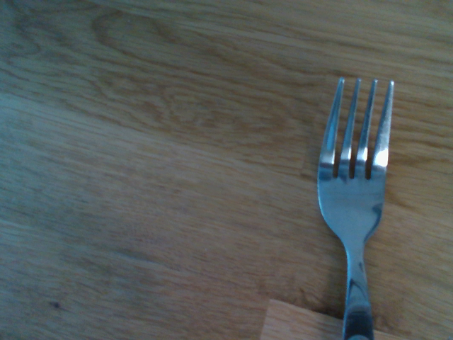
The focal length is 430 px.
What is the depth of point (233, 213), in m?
0.190
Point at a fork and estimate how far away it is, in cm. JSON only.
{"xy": [354, 198], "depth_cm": 18.5}
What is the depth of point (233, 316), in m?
0.182
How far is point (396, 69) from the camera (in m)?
0.202
